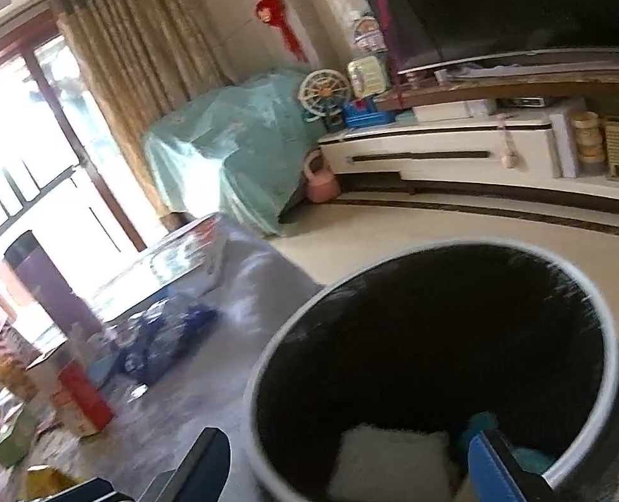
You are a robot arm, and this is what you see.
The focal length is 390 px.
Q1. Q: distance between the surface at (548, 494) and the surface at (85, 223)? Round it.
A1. 388 centimetres or so.

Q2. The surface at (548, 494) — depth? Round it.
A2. It's 6 centimetres away.

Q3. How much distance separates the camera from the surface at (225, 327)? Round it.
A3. Estimated at 33 centimetres.

